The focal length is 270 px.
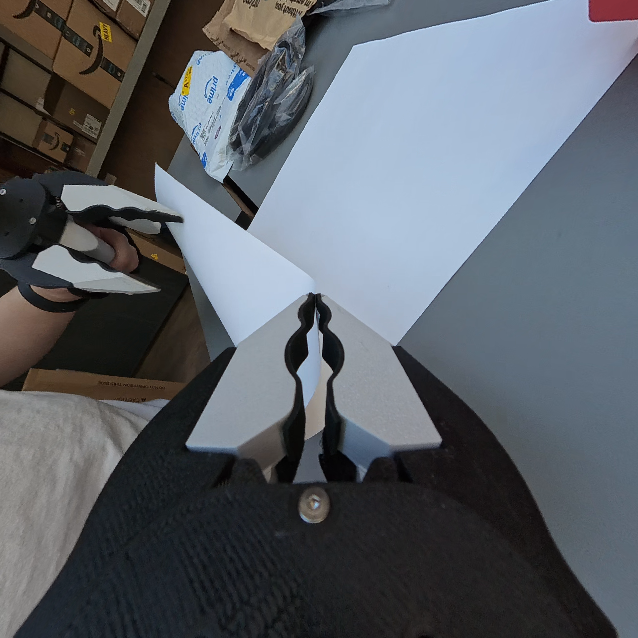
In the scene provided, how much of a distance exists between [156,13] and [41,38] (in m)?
0.694

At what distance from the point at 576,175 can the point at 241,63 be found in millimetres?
557

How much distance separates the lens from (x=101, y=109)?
7.717 ft

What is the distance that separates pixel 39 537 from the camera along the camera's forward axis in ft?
0.630

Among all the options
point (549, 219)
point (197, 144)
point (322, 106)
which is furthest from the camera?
point (197, 144)

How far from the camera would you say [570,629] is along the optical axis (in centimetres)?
3.8

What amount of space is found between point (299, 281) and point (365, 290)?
0.188 ft

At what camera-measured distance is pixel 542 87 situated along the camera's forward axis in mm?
157

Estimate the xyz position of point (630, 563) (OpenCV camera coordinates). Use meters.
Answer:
(0.109, 0.085, 0.094)

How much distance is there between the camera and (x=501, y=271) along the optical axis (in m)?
0.146

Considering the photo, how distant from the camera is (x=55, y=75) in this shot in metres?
2.123

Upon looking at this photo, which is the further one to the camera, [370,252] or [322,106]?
[322,106]

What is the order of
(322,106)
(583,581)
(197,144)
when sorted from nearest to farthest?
(583,581)
(322,106)
(197,144)

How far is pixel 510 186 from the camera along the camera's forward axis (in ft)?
0.505

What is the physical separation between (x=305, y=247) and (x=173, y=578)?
0.253 m

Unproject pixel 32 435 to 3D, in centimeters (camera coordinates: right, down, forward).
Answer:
(-25.1, 10.2, 23.4)

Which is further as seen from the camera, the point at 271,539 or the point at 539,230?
the point at 539,230

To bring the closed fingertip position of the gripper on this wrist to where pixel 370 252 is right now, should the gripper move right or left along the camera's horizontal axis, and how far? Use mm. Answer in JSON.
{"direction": "right", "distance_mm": 42}

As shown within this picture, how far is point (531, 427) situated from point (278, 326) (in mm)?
122

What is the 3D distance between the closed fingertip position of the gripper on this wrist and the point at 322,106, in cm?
29.4

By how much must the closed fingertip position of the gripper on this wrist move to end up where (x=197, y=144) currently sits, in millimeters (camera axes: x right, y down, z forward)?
(-259, -362, 421)

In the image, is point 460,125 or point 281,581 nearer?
point 281,581

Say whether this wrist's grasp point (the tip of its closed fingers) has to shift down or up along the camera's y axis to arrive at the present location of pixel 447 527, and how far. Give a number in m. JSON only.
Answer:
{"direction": "down", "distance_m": 0.050}

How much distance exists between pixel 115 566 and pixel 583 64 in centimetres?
27.1

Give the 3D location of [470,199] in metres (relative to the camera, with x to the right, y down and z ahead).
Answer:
(0.095, -0.075, 0.168)

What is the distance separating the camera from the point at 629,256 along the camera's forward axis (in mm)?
114

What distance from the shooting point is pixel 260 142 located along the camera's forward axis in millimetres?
364
